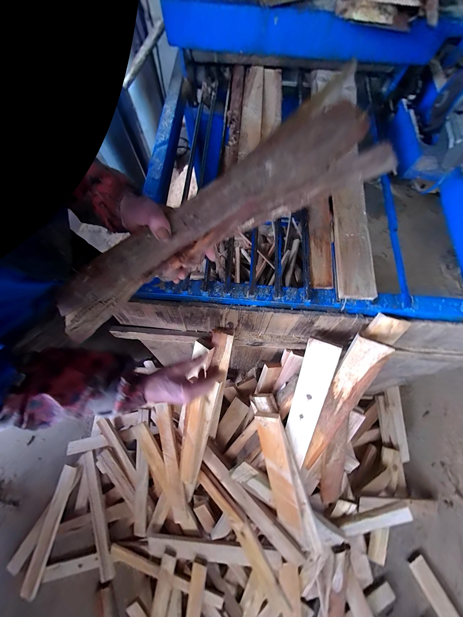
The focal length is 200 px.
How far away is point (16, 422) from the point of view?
0.282 metres

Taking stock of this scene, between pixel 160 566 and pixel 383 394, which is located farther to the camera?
pixel 383 394

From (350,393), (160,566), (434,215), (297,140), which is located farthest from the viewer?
(434,215)

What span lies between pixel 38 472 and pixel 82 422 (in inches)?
10.63

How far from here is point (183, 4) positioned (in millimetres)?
491

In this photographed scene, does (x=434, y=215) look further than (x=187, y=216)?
Yes

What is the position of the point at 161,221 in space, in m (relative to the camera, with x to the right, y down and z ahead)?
(-0.093, -0.114, 0.265)

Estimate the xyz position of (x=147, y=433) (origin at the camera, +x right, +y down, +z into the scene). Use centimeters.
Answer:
(-33.9, 50.4, 81.5)

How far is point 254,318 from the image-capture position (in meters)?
0.482

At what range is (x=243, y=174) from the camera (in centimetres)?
24.7

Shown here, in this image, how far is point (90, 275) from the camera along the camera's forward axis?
32.0 centimetres

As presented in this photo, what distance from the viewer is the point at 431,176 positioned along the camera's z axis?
1.932 ft

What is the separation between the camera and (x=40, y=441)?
3.414ft

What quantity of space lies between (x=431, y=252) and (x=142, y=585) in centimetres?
244.6

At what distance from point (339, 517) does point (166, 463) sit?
2.194 ft

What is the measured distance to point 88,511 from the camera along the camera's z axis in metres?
0.940

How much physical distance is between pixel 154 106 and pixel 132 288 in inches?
54.97

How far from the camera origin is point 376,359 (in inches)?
17.47

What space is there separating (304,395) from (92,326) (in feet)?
1.682

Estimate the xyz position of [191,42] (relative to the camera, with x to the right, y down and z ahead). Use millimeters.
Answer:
(-106, -711, 539)

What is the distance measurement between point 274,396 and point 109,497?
0.999 m

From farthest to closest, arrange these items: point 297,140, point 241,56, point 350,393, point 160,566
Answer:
point 160,566 → point 241,56 → point 350,393 → point 297,140

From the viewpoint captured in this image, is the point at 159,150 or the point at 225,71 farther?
the point at 225,71
